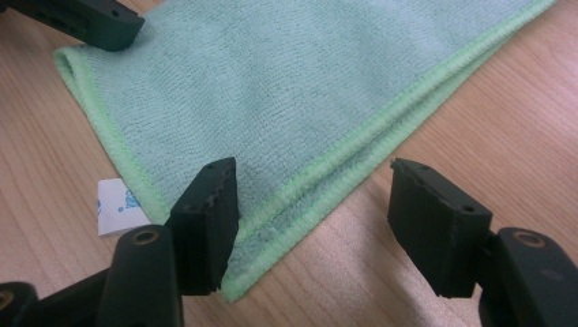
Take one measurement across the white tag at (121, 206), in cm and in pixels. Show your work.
Actual span ≈ 1.6 cm
Endpoints: (96, 208), (139, 205)
Span in pixels = √((139 - 96)² + (208 - 205)²) = 43 px
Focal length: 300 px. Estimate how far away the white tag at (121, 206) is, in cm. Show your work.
Depth = focal length × actual span / span in pixels = 300 × 1.6 / 43 = 11.2 cm
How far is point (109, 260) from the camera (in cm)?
10.1
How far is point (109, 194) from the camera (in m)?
0.11
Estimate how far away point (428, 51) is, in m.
0.13
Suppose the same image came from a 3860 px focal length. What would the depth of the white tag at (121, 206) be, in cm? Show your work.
Depth = focal length × actual span / span in pixels = 3860 × 1.6 / 43 = 143.6 cm
